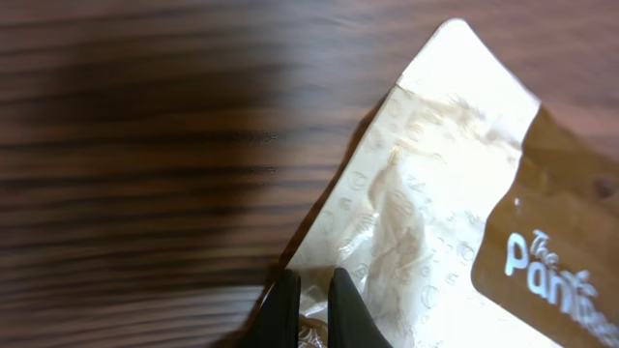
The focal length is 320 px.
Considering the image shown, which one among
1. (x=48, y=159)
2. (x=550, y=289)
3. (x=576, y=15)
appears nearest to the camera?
(x=48, y=159)

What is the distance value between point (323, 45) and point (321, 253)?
61 mm

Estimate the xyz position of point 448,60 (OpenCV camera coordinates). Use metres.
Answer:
(0.041, -0.035, 0.094)

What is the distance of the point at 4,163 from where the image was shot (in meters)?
0.077

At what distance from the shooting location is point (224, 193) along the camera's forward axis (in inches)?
3.56

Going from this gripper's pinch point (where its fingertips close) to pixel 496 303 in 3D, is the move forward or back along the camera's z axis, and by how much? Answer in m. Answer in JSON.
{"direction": "forward", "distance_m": 0.019}

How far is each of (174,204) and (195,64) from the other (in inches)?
1.52

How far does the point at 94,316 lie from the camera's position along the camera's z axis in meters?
0.091

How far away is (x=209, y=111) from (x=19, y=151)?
0.154 ft

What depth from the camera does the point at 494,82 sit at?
99 mm

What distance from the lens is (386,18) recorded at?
8.8cm

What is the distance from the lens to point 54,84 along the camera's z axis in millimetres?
75

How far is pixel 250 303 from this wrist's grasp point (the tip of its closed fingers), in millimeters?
21

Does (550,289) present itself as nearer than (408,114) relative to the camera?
No

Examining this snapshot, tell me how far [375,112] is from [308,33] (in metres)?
0.030

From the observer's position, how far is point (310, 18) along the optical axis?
83mm

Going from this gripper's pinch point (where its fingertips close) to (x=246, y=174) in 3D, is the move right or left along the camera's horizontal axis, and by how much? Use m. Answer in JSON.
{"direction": "left", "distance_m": 0.018}

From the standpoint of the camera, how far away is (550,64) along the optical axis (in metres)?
0.102

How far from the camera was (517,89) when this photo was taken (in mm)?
101

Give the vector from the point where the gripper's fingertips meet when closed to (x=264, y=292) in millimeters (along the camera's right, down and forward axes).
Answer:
(-14, 4, 6)

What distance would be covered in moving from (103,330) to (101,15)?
87mm

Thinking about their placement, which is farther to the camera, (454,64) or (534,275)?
(534,275)

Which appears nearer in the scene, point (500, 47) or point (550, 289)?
point (500, 47)

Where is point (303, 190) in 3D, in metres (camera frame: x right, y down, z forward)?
(-0.002, 0.005, 0.095)

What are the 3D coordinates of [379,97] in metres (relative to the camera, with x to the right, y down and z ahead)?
(0.020, -0.023, 0.093)

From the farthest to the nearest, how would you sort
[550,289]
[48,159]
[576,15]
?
[550,289], [576,15], [48,159]

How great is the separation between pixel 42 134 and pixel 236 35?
0.054 m
